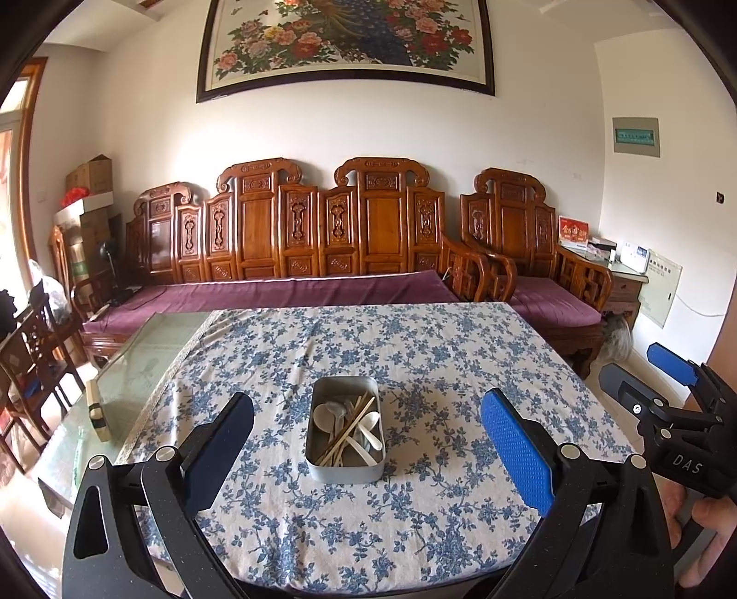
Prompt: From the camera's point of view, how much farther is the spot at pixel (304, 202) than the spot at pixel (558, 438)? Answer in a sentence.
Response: It's 1.016 metres farther away.

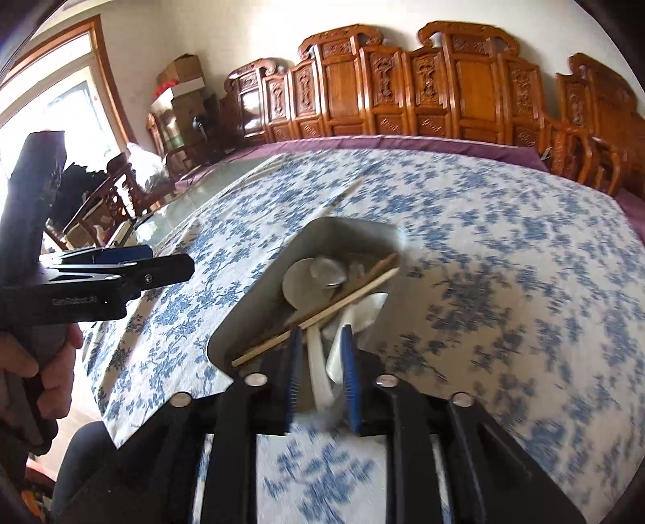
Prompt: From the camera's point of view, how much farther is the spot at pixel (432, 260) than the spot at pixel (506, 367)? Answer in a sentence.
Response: It's 0.114 metres farther away.

